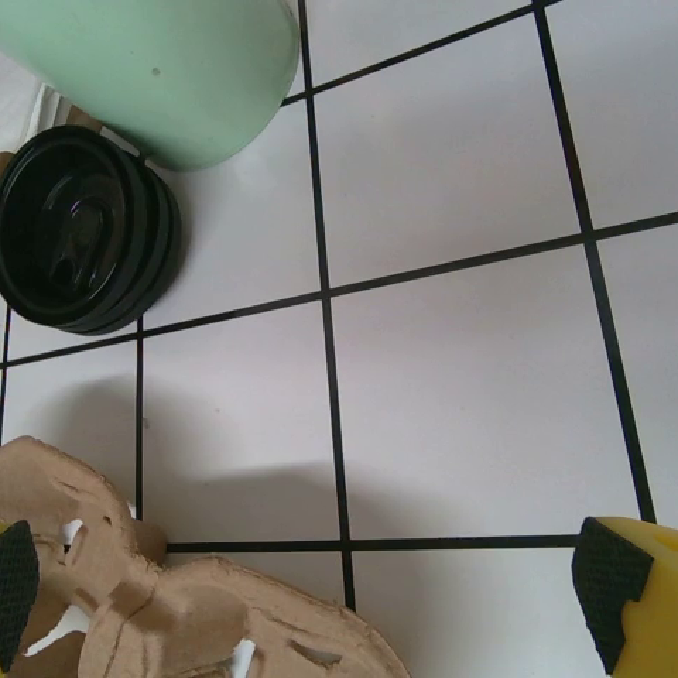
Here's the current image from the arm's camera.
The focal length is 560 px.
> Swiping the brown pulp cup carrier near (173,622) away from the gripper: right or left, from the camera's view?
left
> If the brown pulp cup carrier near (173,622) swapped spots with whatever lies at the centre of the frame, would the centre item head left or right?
left
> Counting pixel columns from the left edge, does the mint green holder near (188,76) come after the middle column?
no
